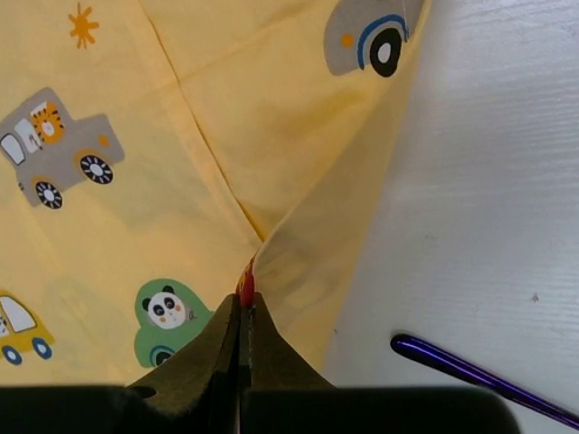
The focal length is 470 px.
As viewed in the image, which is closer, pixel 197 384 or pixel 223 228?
pixel 197 384

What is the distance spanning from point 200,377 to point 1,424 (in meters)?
0.051

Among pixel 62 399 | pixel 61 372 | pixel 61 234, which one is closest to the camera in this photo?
pixel 62 399

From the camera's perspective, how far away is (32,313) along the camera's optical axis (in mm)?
320

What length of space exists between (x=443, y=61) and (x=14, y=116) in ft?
0.763

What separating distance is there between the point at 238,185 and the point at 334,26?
80 millimetres

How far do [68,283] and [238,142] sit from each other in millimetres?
164

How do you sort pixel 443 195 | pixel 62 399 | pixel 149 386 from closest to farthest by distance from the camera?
pixel 62 399
pixel 149 386
pixel 443 195

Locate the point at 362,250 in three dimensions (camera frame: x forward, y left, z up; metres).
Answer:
(0.206, -0.032, -0.015)

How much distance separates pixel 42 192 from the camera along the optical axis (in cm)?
27.3

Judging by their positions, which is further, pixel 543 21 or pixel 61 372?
pixel 61 372

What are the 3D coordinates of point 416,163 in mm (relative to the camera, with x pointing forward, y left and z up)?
(186, -49, 21)

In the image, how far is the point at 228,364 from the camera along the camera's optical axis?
0.290 feet

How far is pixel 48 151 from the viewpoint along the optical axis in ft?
0.852

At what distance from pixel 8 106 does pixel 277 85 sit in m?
0.171

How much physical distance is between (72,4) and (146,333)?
0.605ft

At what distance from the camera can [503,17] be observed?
161 mm

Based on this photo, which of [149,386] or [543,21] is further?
[543,21]

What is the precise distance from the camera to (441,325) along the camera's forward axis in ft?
0.667

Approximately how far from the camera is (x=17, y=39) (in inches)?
9.59

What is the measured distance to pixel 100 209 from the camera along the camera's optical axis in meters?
0.259

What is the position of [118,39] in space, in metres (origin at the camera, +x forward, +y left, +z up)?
(0.219, 0.082, 0.084)

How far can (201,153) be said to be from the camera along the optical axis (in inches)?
8.72
